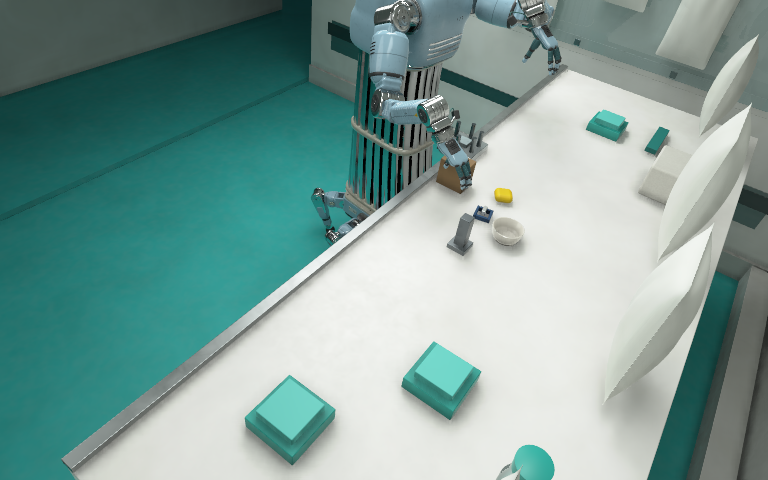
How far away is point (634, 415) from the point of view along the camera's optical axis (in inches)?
43.25

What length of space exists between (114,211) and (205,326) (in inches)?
35.72

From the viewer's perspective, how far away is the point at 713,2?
2.16m

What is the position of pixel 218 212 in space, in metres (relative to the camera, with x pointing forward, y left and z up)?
(2.705, 0.855, 0.142)

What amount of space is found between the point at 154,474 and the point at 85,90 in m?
3.28

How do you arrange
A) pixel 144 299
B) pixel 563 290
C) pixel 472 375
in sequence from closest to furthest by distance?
1. pixel 472 375
2. pixel 563 290
3. pixel 144 299

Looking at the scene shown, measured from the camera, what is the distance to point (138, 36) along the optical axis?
12.568 ft

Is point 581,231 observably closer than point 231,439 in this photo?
No

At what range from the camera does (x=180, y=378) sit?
1029mm

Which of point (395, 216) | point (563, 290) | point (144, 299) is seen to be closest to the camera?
point (563, 290)

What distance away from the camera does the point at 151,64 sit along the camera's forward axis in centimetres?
379.9

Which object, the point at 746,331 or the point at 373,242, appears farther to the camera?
the point at 746,331

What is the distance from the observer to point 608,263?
144.4 cm

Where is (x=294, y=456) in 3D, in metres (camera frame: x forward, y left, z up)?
(0.926, 0.158, -0.383)

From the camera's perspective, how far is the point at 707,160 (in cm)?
120.3

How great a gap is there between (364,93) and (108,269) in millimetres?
1383

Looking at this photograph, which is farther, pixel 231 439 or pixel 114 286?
pixel 114 286

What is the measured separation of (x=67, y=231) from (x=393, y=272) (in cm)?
192.4

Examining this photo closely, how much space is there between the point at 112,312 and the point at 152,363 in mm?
331

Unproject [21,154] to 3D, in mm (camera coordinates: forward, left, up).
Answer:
(2876, 1991, 470)

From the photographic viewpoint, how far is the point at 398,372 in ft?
3.65

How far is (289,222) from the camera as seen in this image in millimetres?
2709

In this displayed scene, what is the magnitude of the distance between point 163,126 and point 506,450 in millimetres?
2949
